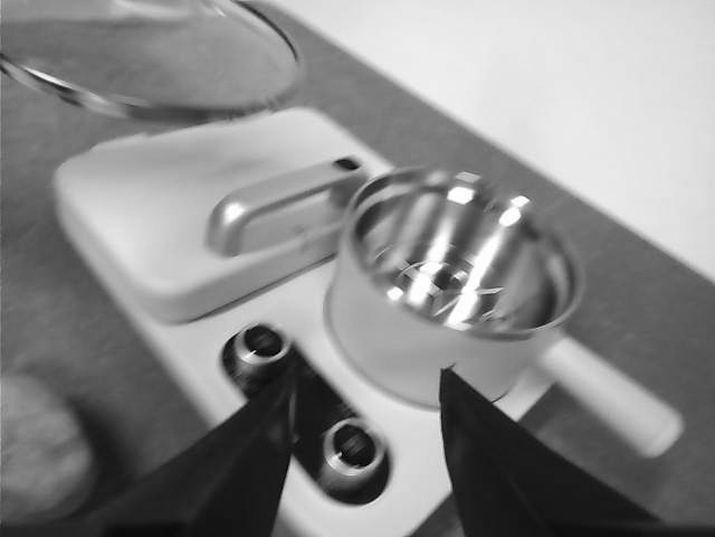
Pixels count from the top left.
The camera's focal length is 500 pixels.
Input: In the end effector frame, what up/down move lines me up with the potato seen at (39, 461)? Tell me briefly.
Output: Looks like 12.3 cm down.
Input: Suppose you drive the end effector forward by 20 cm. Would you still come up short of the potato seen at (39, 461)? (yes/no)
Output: No.
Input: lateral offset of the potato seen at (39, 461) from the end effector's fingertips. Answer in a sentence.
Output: I'd say 17.6 cm left.
